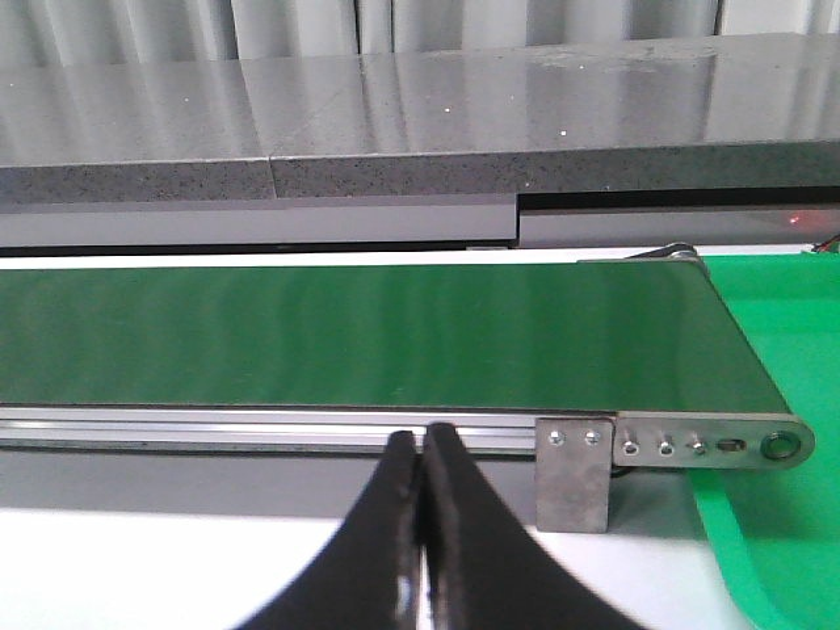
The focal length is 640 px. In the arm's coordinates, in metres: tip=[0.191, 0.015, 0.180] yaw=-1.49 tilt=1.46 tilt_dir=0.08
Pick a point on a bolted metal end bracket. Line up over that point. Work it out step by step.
Bolted metal end bracket: pixel (572, 449)
Spot straight below the gripper: below the image
Gap right in the image: about 0.063 m
Gap up in the image: about 0.140 m
Image right, in the arm's axes = (cos(yaw), sin(yaw)) = (cos(-1.49), sin(-1.49)) = (0.081, -0.997)
Image up, in the arm's axes = (-sin(yaw), cos(yaw)) = (0.997, 0.081)
Move = gap right * image right + gap up * image up = 0.063 * (0.081, -0.997) + 0.140 * (0.997, 0.081) = (0.145, -0.051) m
New position = tip + move = (0.191, 0.015) + (0.145, -0.051) = (0.336, -0.036) m
Distance to move = sqrt(0.145^2 + (-0.051)^2) = 0.154 m
Lined up to begin with (within 0.02 m)? 0.154 >= 0.02, so no
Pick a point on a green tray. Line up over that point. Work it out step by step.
Green tray: pixel (771, 524)
Spot straight below the gripper: below the image
Gap right in the image: about 0.158 m
Gap up in the image: about 0.138 m
Image right, in the arm's axes = (cos(yaw), sin(yaw)) = (cos(-1.49), sin(-1.49)) = (0.081, -0.997)
Image up, in the arm's axes = (-sin(yaw), cos(yaw)) = (0.997, 0.081)
Move = gap right * image right + gap up * image up = 0.158 * (0.081, -0.997) + 0.138 * (0.997, 0.081) = (0.150, -0.146) m
New position = tip + move = (0.191, 0.015) + (0.150, -0.146) = (0.341, -0.131) m
Distance to move = sqrt(0.150^2 + (-0.146)^2) = 0.209 m
Lined up to begin with (within 0.02 m)? 0.209 >= 0.02, so no
